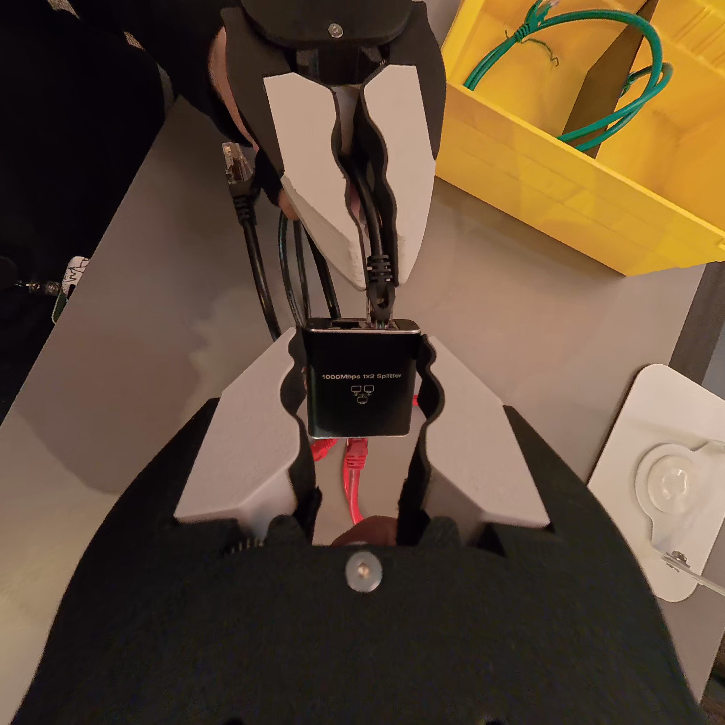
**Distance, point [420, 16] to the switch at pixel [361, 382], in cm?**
16.4 centimeters

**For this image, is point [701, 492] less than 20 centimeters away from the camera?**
nope

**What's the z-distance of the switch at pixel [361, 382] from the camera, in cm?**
14.3 centimeters

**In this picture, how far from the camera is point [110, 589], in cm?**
5.0 centimeters

